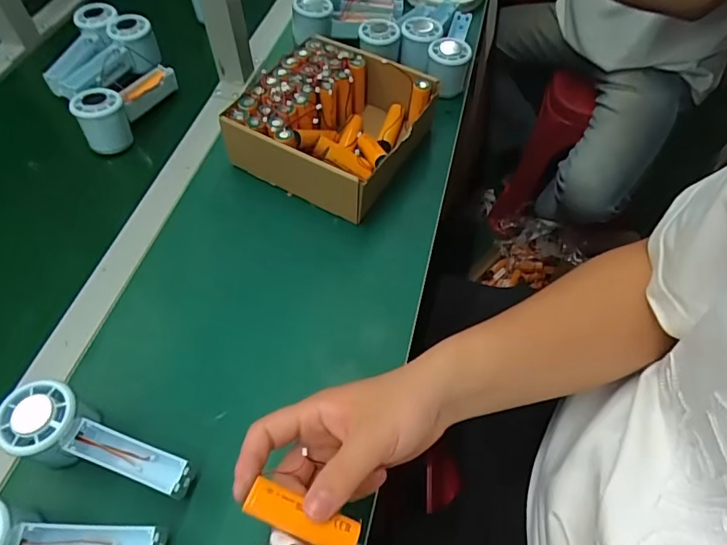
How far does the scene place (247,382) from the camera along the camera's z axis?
0.452m

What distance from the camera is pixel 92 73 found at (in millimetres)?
623

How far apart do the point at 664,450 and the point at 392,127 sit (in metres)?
0.433

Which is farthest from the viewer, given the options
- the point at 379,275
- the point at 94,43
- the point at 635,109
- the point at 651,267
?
the point at 635,109

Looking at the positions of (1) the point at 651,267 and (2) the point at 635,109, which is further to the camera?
(2) the point at 635,109

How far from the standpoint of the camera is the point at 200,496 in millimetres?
402

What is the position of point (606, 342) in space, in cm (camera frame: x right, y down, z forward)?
(19.5, 5.6, 39.0)

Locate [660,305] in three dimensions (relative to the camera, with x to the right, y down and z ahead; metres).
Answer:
(0.225, 0.025, 0.369)

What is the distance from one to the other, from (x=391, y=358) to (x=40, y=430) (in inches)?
11.61

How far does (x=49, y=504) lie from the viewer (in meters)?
0.398

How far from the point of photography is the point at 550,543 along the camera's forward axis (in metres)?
0.363

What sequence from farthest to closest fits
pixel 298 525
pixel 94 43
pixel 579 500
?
pixel 94 43 → pixel 579 500 → pixel 298 525

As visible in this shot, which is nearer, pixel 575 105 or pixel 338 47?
pixel 338 47

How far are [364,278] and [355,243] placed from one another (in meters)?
0.048

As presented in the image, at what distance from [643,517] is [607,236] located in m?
1.101

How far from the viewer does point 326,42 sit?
2.017ft

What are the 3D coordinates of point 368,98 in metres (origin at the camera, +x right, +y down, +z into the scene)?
(0.007, -0.233, 0.652)

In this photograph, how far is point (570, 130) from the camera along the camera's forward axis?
127.7 cm

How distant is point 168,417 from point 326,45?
1.526ft

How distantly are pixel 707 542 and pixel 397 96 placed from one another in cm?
52.8

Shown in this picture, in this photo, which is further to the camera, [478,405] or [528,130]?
[528,130]

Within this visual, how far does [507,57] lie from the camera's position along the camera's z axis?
1252 millimetres

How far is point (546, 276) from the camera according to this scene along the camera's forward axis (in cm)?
123.2
